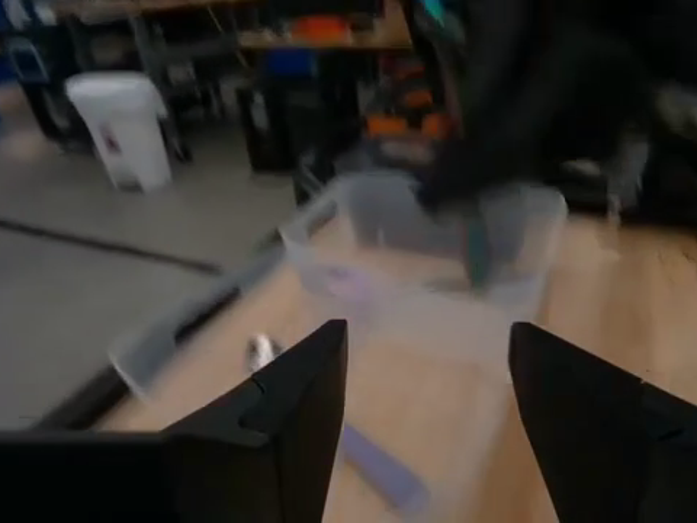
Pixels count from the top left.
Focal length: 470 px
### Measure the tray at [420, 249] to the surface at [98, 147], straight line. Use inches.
roughly 117.6 in

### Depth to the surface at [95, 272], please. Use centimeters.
About 217.0 cm.

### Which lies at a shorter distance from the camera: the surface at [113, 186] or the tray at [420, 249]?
That would be the tray at [420, 249].

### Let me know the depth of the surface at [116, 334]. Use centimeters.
Estimated at 176.0 cm.

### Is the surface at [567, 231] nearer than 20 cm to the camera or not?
No.

